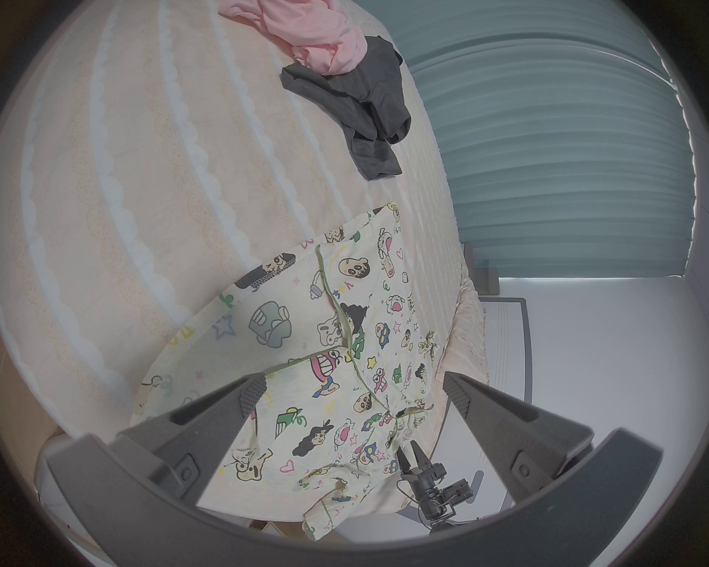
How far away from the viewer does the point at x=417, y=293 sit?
47.4 centimeters
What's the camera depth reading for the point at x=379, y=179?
34.0 centimeters
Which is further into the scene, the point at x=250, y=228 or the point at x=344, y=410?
The point at x=344, y=410
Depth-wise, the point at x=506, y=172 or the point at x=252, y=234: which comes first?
The point at x=252, y=234
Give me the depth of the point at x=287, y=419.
17.0 centimeters
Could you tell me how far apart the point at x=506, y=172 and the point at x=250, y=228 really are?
155.0 centimeters
